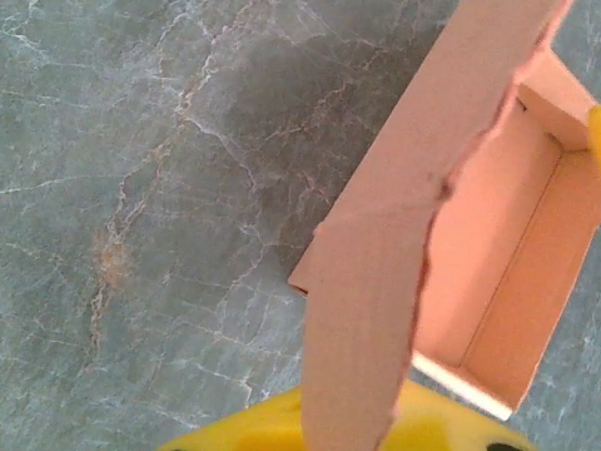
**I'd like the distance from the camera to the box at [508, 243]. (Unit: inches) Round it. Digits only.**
9

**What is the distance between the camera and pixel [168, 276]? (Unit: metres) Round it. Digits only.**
0.20

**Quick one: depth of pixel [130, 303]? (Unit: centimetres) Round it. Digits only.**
19

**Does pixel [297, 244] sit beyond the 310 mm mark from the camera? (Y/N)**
N

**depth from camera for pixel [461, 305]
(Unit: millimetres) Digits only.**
231

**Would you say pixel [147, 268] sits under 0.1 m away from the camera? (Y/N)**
N

